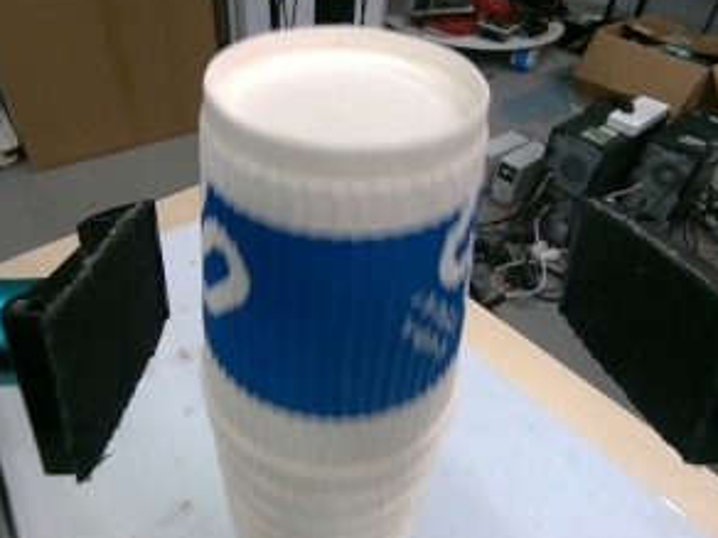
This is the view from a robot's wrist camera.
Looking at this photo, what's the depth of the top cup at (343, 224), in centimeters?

10 cm

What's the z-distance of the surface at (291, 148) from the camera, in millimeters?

90 mm

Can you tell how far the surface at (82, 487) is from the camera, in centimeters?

41 cm

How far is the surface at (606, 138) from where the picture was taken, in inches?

59 in

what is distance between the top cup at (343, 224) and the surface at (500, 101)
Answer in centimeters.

261 cm

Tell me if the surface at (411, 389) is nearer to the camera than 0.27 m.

Yes

